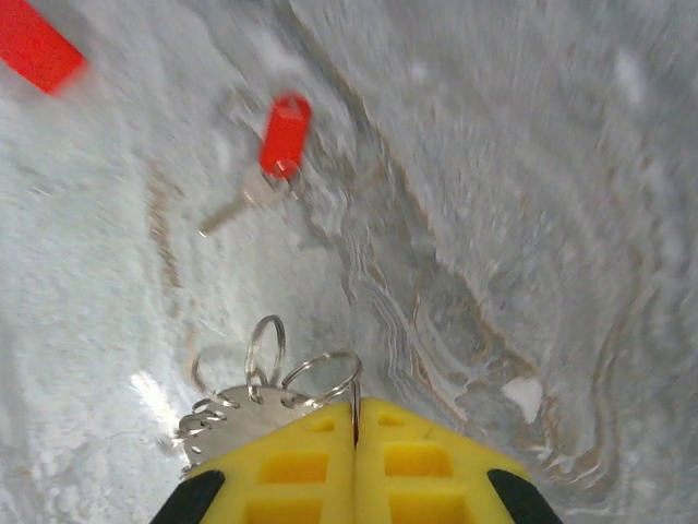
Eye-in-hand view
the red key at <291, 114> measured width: 0.8 inches
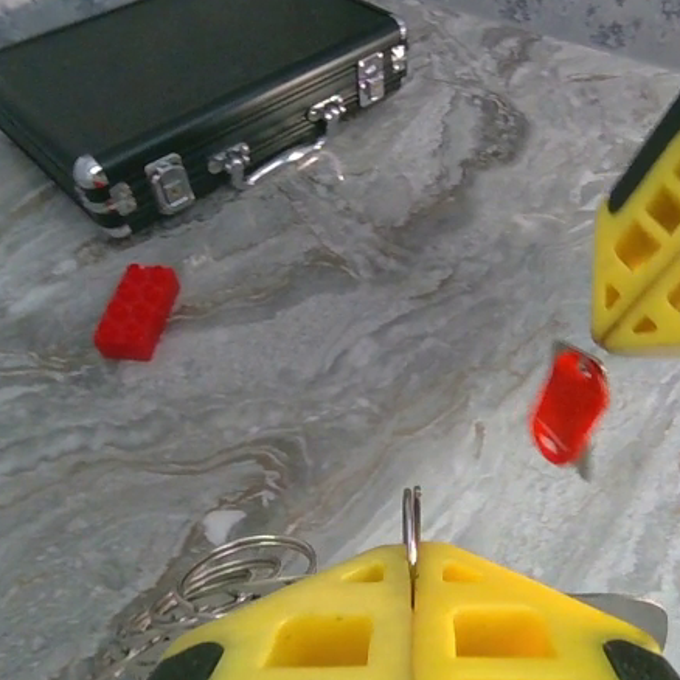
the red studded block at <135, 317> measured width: 1.4 inches
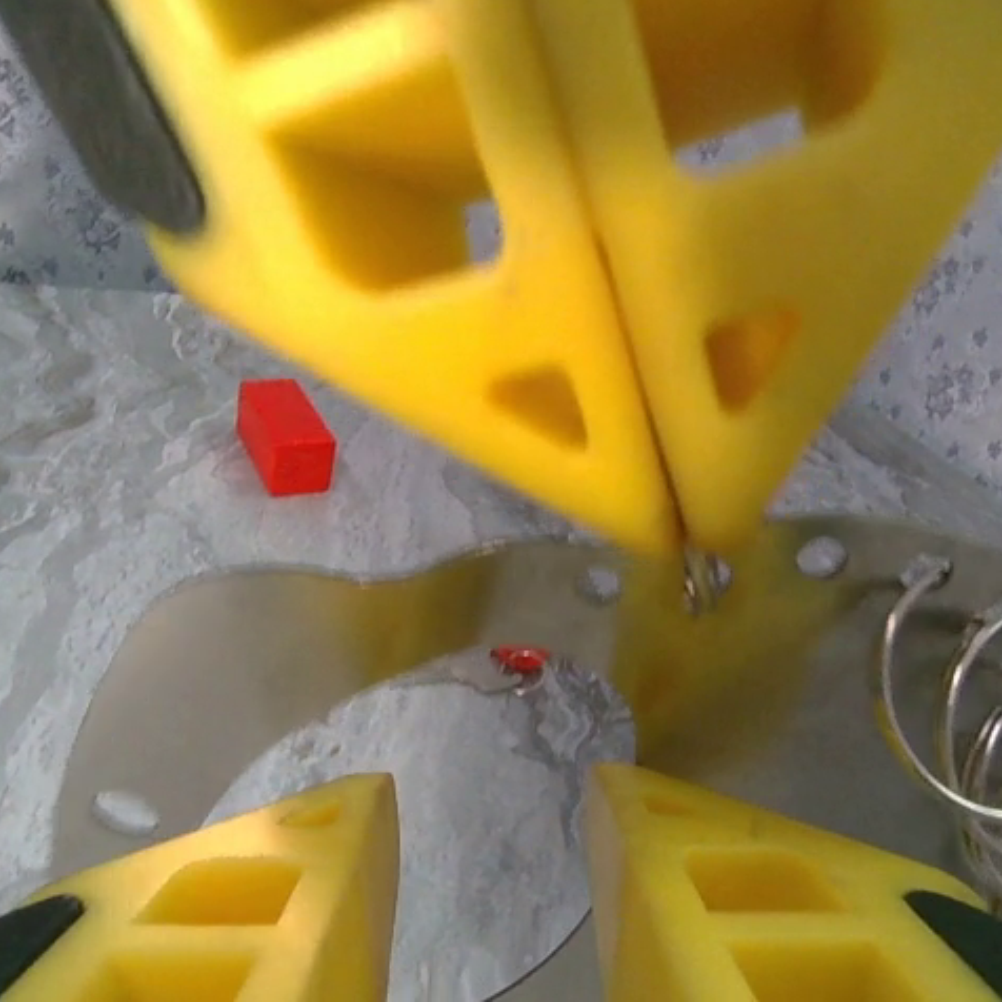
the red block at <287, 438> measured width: 1.5 inches
